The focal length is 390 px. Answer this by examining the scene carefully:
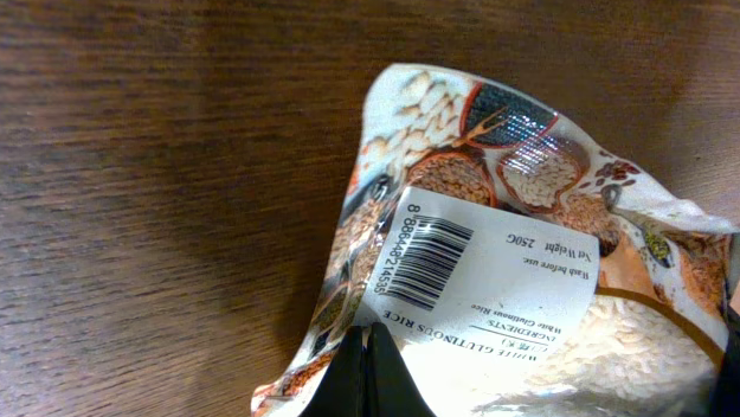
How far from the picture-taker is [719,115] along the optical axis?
5.34 inches

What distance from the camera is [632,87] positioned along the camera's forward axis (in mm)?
103

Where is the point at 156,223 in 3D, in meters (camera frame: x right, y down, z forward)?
(-0.034, 0.002, 0.062)

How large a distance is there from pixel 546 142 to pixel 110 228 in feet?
0.28

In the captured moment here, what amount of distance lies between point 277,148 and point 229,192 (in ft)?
0.04

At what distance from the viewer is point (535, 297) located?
0.293 feet

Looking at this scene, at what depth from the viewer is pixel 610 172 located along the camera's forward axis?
0.09 metres

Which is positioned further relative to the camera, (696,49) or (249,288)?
(696,49)

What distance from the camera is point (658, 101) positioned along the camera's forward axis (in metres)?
0.11

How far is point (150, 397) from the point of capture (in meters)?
0.08

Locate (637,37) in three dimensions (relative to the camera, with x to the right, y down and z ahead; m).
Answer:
(0.065, -0.042, 0.093)

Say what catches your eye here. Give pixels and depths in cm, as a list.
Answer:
- brown wooden table (155, 207): 6.0 cm
- rice bag (583, 338): 9.6 cm
- white label (509, 278): 8.8 cm

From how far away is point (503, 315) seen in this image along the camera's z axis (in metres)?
0.09

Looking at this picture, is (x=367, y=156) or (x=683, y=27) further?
(x=683, y=27)

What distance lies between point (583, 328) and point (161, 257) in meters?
0.10

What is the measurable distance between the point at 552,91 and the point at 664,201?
4.2cm

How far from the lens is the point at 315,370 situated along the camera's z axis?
0.308 ft

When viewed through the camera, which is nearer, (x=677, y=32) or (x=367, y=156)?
(x=367, y=156)
